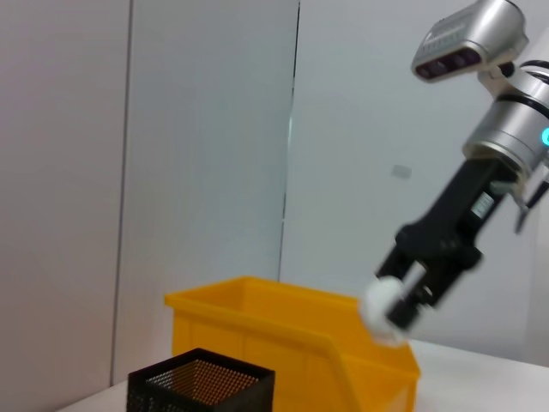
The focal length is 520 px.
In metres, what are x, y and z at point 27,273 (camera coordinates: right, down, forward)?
(-0.216, 0.058, 0.471)

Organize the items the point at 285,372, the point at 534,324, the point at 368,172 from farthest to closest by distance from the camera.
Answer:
the point at 534,324 > the point at 368,172 > the point at 285,372

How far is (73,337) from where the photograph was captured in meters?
0.528

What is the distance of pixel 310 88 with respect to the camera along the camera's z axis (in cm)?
91.6

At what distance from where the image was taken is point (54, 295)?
19.74 inches

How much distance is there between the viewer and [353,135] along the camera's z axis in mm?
890

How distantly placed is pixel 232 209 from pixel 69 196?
307 mm

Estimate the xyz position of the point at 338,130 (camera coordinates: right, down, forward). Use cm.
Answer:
(12.0, -13.4, 90.0)

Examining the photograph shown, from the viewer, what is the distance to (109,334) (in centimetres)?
57.2

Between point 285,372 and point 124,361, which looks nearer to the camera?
point 285,372

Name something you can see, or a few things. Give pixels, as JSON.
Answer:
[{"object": "paper ball", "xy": [382, 308]}]

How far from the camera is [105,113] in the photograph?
0.534 meters

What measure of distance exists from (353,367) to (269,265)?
38.1 cm

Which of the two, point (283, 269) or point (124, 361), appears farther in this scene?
point (283, 269)

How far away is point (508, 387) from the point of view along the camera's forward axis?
0.658 m

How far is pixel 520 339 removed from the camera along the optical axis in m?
0.798

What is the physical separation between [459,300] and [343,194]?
0.826 feet

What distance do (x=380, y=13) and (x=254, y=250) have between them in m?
0.440
